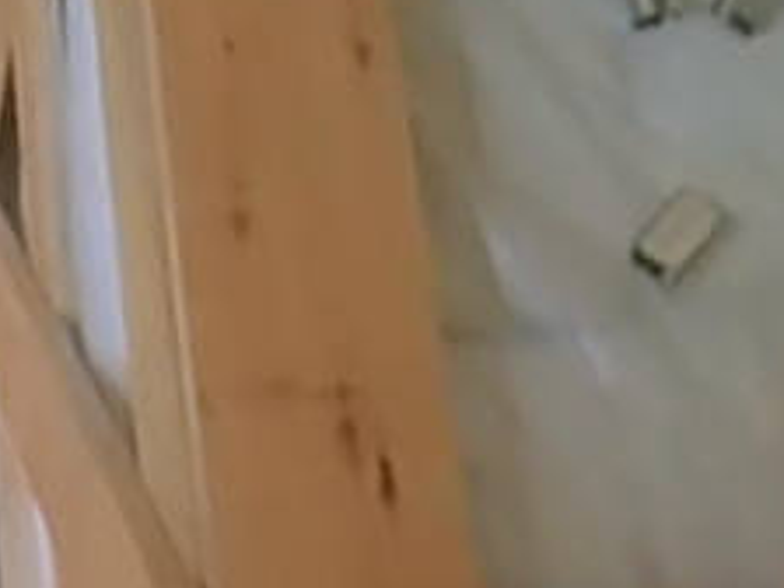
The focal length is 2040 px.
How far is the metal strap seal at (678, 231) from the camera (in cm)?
66.3
